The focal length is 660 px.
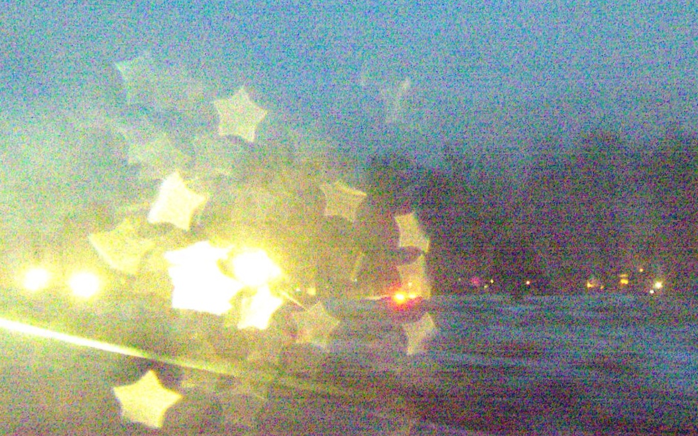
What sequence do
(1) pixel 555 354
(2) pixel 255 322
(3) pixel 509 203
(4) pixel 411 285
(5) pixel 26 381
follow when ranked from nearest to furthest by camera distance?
(1) pixel 555 354 → (5) pixel 26 381 → (2) pixel 255 322 → (4) pixel 411 285 → (3) pixel 509 203

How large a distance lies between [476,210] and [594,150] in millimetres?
14473

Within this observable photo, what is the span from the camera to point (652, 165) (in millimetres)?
60255

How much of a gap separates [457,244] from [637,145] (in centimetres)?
2374

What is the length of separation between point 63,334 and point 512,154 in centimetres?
6232

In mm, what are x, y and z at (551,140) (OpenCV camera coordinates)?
(20432, -7610, 64788)

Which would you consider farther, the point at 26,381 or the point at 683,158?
the point at 683,158

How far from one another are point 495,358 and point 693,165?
188 ft

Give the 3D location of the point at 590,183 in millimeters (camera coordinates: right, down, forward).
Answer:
(26314, -3771, 69077)

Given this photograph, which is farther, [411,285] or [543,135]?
[411,285]

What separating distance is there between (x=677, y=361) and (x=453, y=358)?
293 cm

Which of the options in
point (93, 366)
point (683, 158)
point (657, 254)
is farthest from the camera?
point (683, 158)

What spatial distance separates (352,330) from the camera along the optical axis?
13.5 metres

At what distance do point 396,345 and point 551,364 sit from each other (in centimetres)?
323

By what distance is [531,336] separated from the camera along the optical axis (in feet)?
36.7

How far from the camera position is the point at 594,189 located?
68268mm

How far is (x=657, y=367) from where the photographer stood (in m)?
7.67

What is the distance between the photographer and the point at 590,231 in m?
67.1

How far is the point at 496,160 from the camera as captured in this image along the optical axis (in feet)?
242

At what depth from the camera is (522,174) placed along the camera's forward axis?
75531mm

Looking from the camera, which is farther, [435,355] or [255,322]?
[255,322]

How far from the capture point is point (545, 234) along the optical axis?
224 feet

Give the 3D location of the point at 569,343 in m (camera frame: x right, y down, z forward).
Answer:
(3.44, 1.89, 9.85)
